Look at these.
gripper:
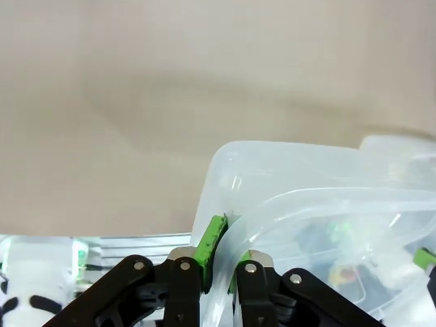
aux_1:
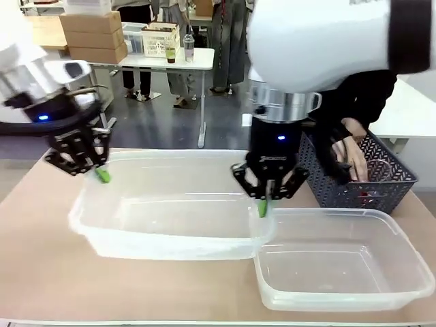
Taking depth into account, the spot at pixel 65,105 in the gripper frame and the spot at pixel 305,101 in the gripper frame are 29.0 centimeters apart.
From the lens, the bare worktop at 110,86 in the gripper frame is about 28.0 centimeters away.
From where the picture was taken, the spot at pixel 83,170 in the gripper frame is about 31.6 centimeters away.
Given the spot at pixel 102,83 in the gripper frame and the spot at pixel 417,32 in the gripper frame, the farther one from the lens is the spot at pixel 417,32 in the gripper frame.
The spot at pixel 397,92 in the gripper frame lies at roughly 41.8 centimeters from the camera.
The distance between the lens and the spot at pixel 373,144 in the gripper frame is 45.3 centimeters.
